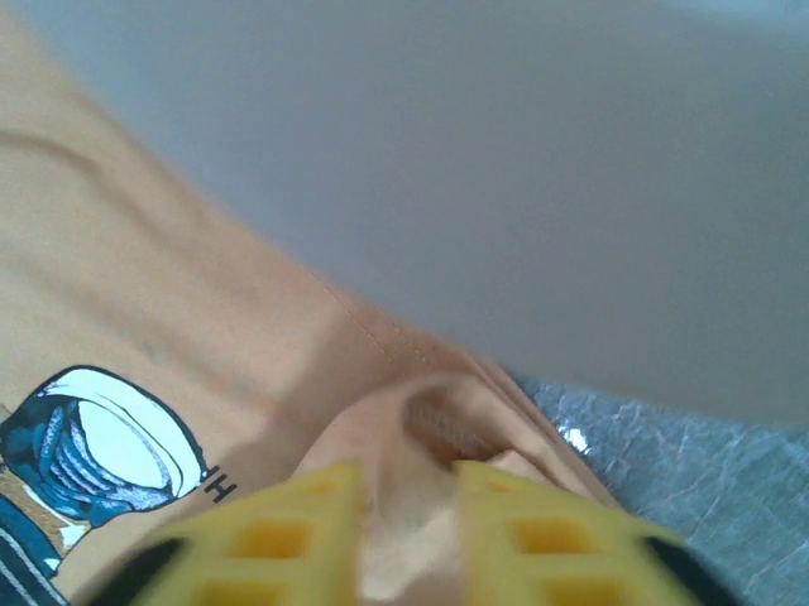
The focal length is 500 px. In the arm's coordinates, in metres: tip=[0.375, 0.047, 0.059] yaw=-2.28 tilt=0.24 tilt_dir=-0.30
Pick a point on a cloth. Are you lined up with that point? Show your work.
Cloth: pixel (181, 360)
Going straight down, the gripper lands at: (425, 402)
Error right in the image ≈ -0.067 m
Error up in the image ≈ 0.008 m
Image right, in the arm's axes = (cos(yaw), sin(yaw)) = (cos(-2.28), sin(-2.28)) = (-0.651, -0.759)
Image up, in the arm's axes = (-sin(yaw), cos(yaw)) = (0.759, -0.651)
Move = error right * image right + error up * image up = -0.067 * (-0.651, -0.759) + 0.008 * (0.759, -0.651) = (0.050, 0.046) m
Target = tip + move = (0.375, 0.047) + (0.050, 0.046) = (0.425, 0.093) m
Distance to move = sqrt(0.050^2 + 0.046^2) = 0.068 m
Lined up (within 0.02 m)? 0.068 >= 0.02, so no
